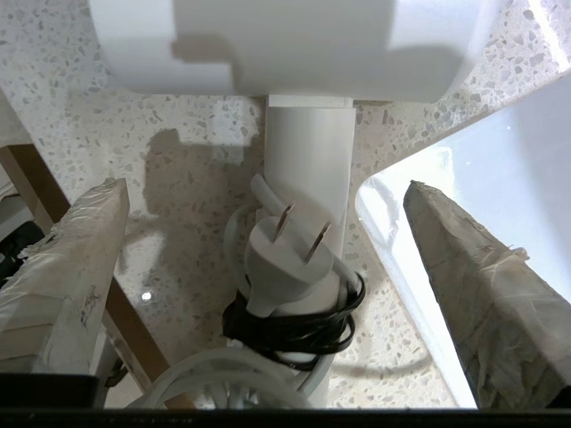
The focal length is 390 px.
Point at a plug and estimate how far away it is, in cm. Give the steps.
Position in the image: (289, 259)
Edge pixels: (287, 208), (290, 302)
Apparent size = √((290 - 287)² + (302 - 208)²) = 94 px
True size ≈ 3.5 cm
Depth = focal length × true size / apparent size = 390 × 3.5 / 94 = 14.5 cm
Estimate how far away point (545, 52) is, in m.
0.181
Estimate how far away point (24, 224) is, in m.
0.863
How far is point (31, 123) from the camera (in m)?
0.211
